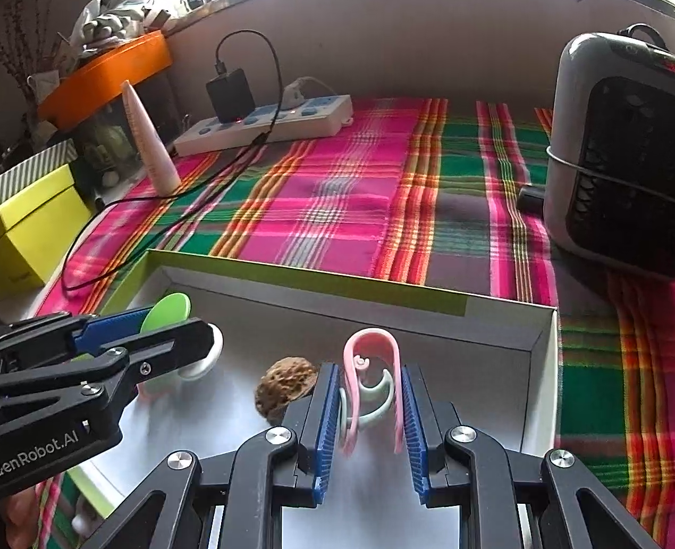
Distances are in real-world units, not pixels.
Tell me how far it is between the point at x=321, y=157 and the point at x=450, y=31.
27.2 cm
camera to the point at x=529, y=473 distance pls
5.9 cm
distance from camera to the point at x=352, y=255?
20.2 cm
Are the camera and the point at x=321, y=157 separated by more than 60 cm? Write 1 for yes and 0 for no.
0
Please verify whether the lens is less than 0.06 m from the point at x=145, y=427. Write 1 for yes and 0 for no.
0
